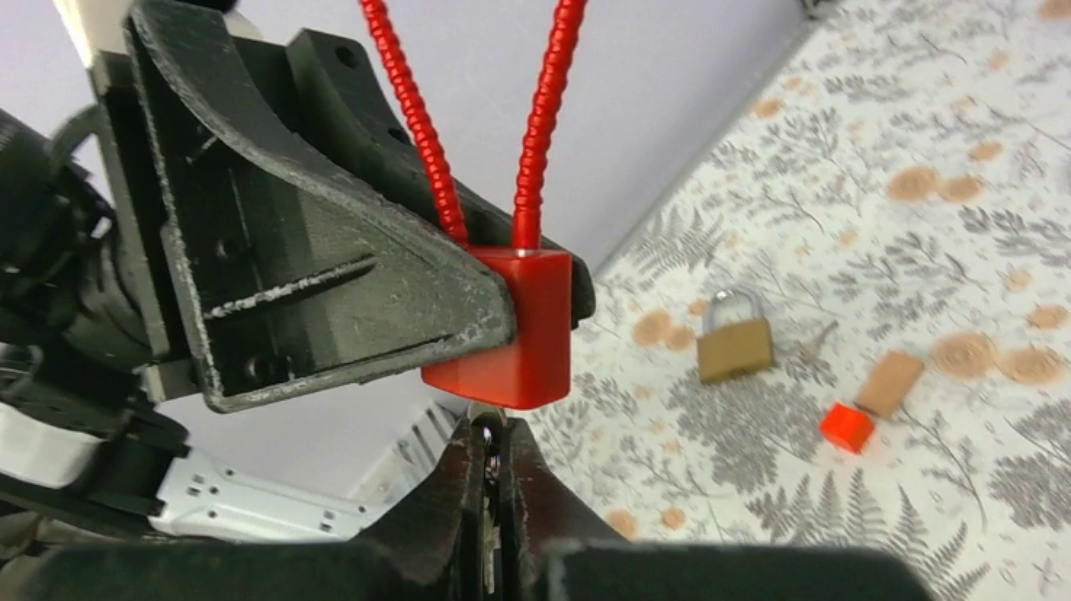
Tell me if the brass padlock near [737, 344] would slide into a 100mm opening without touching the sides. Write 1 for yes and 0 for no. 1
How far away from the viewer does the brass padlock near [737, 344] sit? 566mm.
